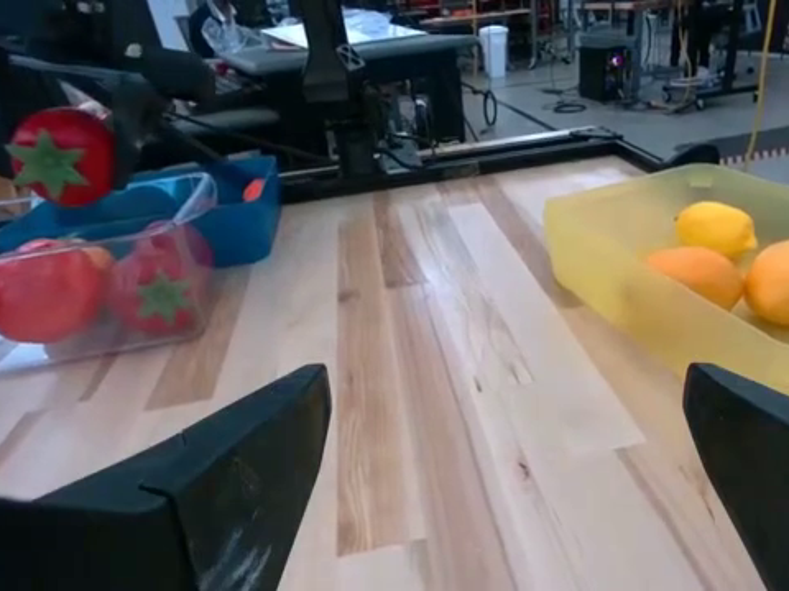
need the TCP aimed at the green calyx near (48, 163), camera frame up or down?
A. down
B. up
B
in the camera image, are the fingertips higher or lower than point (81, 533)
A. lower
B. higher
B
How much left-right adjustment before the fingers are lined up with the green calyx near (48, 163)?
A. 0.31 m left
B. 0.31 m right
A
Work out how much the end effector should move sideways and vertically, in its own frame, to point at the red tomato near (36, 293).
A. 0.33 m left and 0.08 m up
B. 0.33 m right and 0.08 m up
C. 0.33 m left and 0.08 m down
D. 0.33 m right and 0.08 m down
C
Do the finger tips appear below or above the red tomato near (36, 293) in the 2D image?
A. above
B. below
B
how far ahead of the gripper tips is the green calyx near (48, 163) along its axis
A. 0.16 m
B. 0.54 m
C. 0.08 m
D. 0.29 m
D
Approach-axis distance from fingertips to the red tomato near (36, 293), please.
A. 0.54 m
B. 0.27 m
B
